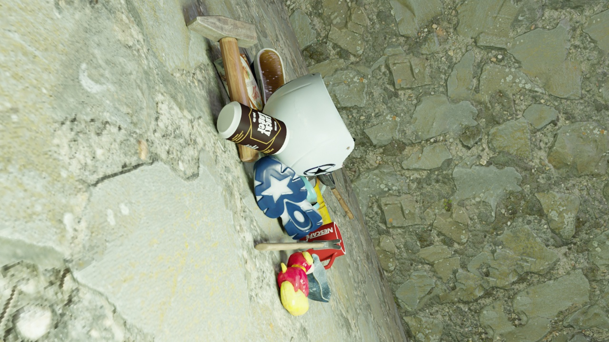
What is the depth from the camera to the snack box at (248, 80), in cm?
100.7
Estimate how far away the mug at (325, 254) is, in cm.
111.4
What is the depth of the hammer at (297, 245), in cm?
92.3
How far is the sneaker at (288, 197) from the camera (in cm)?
96.4
